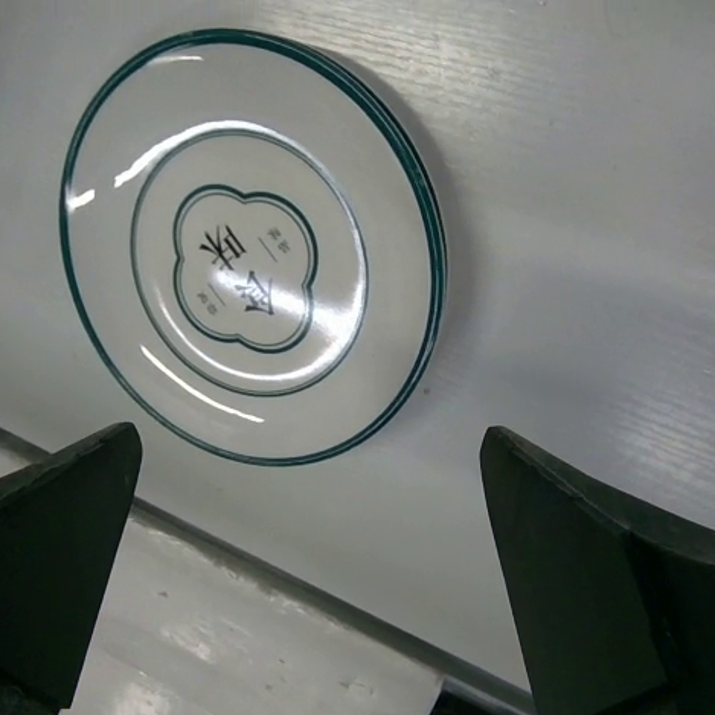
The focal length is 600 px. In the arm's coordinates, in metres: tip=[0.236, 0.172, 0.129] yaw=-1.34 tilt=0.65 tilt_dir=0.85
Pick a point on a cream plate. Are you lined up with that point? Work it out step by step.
Cream plate: pixel (253, 250)
Going straight down, the gripper lands at: (421, 329)
Error right in the image: about -0.075 m
Error up in the image: about 0.025 m
Image right, in the arm's axes = (cos(yaw), sin(yaw)) = (cos(-1.34), sin(-1.34)) = (0.229, -0.973)
Image up, in the arm's axes = (-sin(yaw), cos(yaw)) = (0.973, 0.229)
Move = error right * image right + error up * image up = -0.075 * (0.229, -0.973) + 0.025 * (0.973, 0.229) = (0.007, 0.079) m
Goal = tip + move = (0.236, 0.172) + (0.007, 0.079) = (0.243, 0.251) m
Length of the move = sqrt(0.007^2 + 0.079^2) = 0.079 m
Lined up (within 0.02 m)? 0.079 >= 0.02, so no
